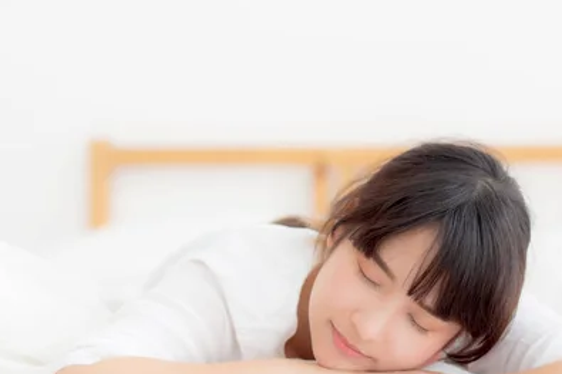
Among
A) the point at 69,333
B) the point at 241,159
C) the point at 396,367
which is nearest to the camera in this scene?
the point at 396,367

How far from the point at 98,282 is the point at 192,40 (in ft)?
2.75

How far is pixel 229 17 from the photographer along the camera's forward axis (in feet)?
7.58

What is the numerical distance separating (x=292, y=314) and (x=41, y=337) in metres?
0.30

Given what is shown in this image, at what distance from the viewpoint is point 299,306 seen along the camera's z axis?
1.18 meters

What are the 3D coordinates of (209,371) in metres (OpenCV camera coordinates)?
(-0.07, 0.17, 0.93)

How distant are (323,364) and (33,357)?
0.34m

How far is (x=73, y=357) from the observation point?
933 millimetres

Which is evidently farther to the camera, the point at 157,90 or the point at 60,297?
the point at 157,90

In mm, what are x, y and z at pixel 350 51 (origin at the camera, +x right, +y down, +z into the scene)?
(161, -312, 2313)

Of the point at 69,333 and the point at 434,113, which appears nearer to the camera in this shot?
the point at 69,333

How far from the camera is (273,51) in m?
2.31

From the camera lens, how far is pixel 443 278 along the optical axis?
935 millimetres

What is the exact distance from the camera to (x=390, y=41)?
2.32 meters

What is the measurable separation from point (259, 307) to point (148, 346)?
0.18m

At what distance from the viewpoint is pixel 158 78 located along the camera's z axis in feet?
7.51

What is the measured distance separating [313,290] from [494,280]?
7.3 inches

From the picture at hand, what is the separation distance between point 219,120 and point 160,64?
0.19 m

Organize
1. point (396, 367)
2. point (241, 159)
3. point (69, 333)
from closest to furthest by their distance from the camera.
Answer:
point (396, 367) < point (69, 333) < point (241, 159)

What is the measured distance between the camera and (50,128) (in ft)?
7.46

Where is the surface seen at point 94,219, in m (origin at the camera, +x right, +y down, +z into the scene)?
(-0.42, 0.07, 2.23)

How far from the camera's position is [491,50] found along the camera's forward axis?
90.9 inches

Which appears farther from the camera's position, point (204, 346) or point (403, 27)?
point (403, 27)
